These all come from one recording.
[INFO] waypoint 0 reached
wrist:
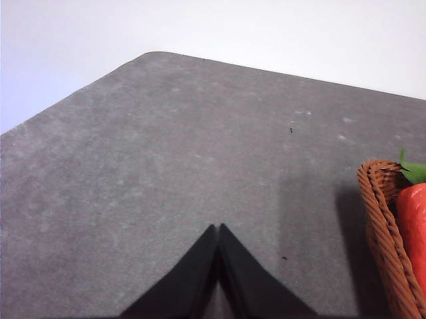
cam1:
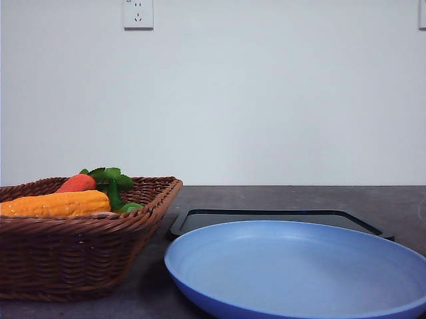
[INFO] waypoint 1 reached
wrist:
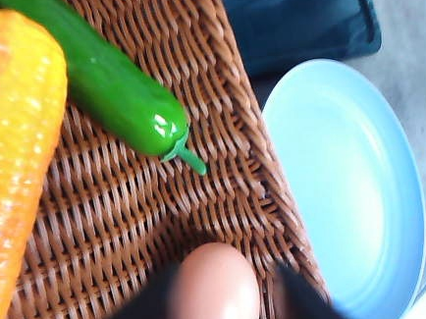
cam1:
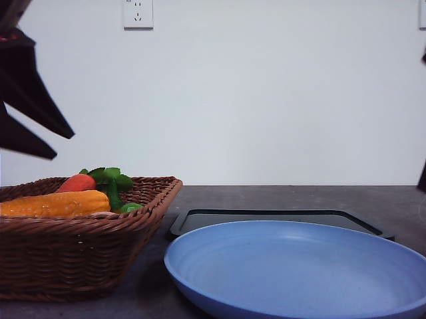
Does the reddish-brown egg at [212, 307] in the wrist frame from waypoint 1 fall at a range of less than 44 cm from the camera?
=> Yes
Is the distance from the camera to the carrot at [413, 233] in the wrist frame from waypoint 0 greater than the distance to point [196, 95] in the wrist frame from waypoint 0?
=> No
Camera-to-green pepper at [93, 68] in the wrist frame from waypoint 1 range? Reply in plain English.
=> The depth of the green pepper at [93, 68] in the wrist frame from waypoint 1 is 19.7 cm.
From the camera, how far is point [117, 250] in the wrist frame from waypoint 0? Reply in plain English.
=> The depth of point [117, 250] in the wrist frame from waypoint 0 is 25.5 cm.
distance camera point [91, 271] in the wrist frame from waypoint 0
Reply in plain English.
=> Point [91, 271] in the wrist frame from waypoint 0 sits 23.6 cm from the camera.
